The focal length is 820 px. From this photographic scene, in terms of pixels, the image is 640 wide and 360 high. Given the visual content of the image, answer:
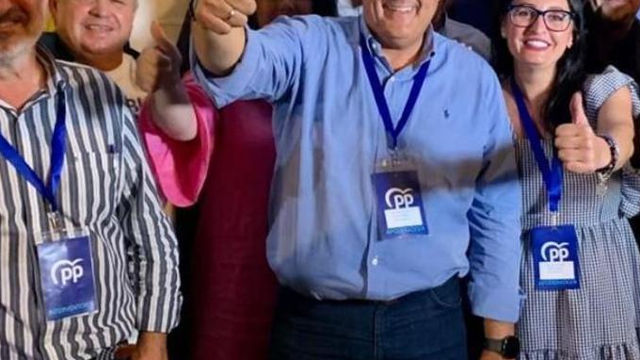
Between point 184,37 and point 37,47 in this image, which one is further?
point 184,37

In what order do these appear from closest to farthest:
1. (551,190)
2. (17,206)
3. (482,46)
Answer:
(17,206), (551,190), (482,46)

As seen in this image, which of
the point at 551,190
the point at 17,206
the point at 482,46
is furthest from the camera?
the point at 482,46

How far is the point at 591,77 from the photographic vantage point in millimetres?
1953

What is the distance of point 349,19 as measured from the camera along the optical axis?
6.32 feet

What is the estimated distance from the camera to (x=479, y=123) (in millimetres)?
1877

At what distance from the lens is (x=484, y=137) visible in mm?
1885

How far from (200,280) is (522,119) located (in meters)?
0.95

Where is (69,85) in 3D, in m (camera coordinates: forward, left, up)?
(1.75, 0.51, 0.19)

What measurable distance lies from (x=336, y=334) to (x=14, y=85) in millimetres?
830

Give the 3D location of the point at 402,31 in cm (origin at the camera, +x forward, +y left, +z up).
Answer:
(179, -18, 33)

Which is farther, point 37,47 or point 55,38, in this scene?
point 55,38

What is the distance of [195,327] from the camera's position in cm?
226

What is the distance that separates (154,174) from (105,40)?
40cm

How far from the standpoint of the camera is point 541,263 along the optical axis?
1.97 m

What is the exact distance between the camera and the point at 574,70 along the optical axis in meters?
1.99

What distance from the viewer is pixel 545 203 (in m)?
1.97

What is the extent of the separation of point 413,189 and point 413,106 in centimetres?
19

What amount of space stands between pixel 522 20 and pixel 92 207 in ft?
3.47

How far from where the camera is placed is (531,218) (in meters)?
1.99

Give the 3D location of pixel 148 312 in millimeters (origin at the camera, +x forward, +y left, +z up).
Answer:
(1829, 363, -282)

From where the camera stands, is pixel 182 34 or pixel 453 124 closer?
pixel 453 124

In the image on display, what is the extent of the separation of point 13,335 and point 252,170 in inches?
27.5
